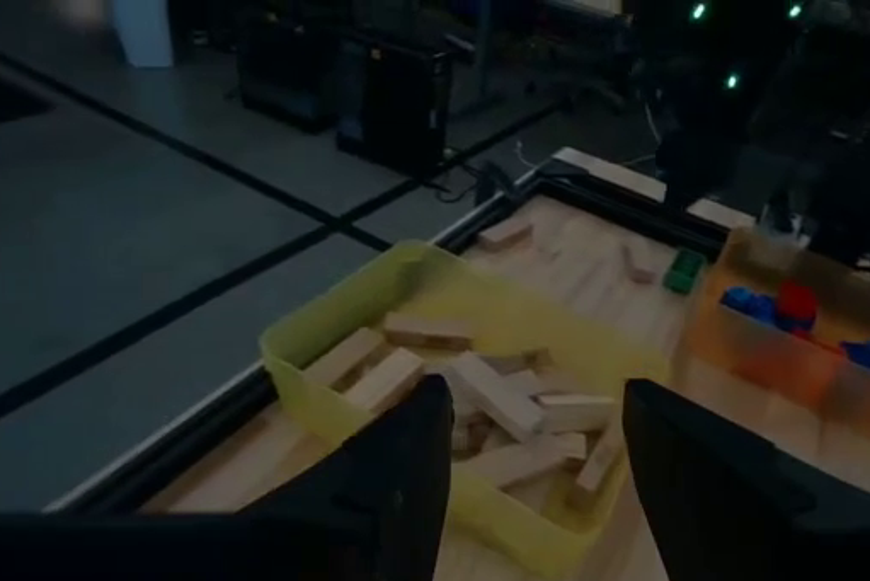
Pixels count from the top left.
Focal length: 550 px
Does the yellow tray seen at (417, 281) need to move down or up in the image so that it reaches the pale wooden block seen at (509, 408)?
down
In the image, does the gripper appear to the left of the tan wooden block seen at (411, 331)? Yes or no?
no
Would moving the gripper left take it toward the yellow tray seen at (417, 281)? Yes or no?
yes
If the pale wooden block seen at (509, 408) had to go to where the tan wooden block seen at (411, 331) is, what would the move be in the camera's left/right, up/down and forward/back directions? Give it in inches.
left by 3.3 inches, up by 1.9 inches, forward by 4.0 inches
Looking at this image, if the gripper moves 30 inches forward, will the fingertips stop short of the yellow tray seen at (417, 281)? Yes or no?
no
